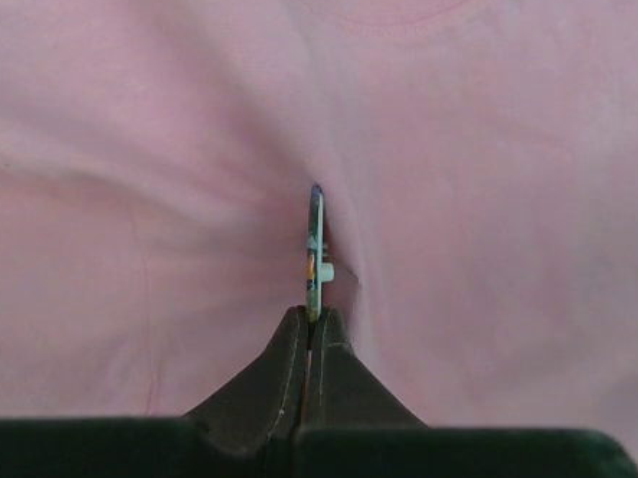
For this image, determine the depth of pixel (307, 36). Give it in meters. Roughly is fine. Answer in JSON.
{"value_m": 0.20}
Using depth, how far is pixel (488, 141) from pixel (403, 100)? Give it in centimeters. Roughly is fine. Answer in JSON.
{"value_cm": 4}
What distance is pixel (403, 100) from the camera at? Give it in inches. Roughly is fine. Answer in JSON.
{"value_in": 8}
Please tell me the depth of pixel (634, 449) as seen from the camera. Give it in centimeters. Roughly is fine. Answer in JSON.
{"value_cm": 24}
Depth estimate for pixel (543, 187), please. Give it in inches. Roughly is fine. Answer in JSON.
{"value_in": 9}
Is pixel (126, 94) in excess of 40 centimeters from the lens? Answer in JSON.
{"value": false}
